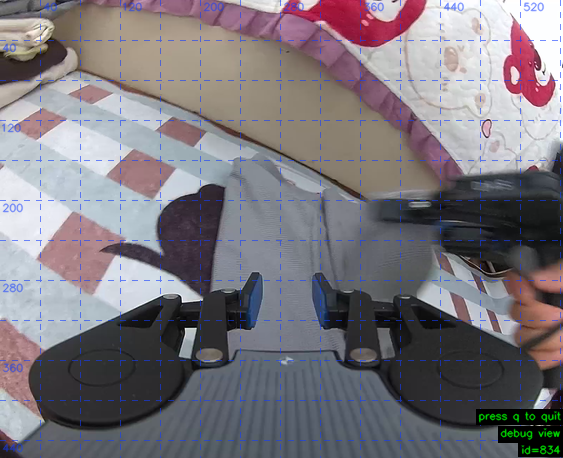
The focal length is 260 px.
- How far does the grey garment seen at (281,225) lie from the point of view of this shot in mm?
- 335 mm
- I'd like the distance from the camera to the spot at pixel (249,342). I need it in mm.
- 207 mm
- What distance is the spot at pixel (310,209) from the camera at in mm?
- 390 mm
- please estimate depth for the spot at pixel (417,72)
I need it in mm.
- 353 mm
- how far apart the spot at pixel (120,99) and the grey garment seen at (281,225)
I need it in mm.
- 357 mm
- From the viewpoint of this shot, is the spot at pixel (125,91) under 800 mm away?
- Yes
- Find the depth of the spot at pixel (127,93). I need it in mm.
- 371 mm
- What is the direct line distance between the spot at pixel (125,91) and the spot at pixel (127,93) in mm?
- 6 mm
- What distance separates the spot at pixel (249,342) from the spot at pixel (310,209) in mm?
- 231 mm
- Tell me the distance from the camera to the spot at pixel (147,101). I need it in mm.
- 384 mm
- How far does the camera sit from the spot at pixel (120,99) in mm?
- 349 mm
